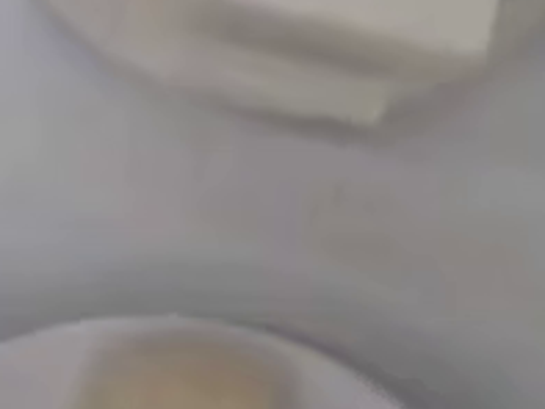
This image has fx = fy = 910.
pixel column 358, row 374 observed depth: 14.4 in
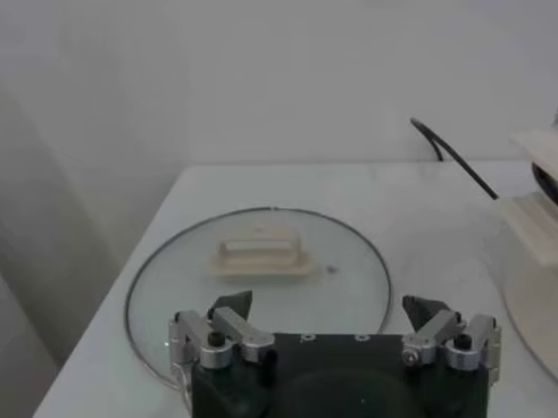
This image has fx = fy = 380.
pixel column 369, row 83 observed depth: 22.4 in
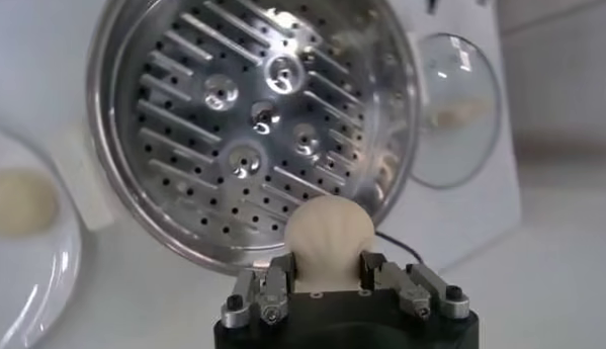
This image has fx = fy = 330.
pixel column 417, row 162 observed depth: 23.9 in
